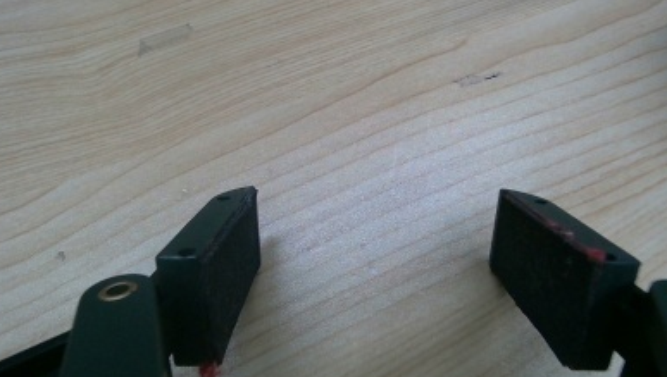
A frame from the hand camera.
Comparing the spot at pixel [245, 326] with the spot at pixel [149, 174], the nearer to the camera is the spot at pixel [245, 326].
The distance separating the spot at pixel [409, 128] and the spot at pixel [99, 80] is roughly 0.118 metres.
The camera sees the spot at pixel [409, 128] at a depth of 0.130 metres.
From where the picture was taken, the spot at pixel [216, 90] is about 0.140 metres away.
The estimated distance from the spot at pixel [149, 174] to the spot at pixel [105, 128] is 0.028 metres.
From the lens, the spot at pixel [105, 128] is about 0.131 metres away.
